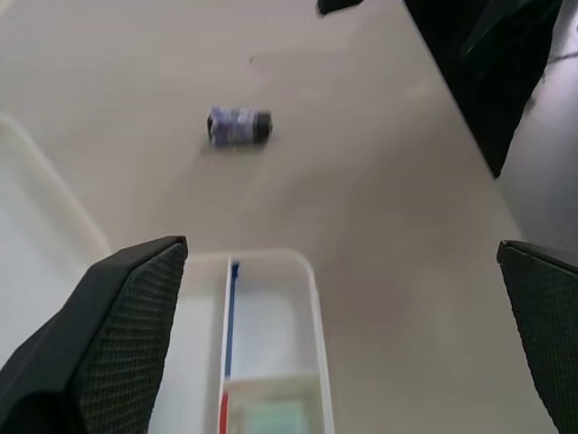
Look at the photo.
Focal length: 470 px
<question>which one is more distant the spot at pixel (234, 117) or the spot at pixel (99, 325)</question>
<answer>the spot at pixel (234, 117)</answer>
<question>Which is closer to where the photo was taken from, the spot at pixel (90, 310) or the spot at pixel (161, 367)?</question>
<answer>the spot at pixel (90, 310)</answer>
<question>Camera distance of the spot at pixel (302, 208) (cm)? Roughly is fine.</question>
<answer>approx. 26 centimetres</answer>
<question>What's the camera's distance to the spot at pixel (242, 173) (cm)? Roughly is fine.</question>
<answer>approx. 29 centimetres</answer>
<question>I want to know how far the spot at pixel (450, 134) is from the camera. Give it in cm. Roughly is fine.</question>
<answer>approx. 31 centimetres</answer>
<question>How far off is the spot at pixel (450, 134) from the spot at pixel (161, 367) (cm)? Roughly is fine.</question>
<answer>approx. 27 centimetres</answer>
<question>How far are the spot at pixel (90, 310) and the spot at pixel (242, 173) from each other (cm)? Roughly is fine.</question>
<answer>approx. 22 centimetres</answer>
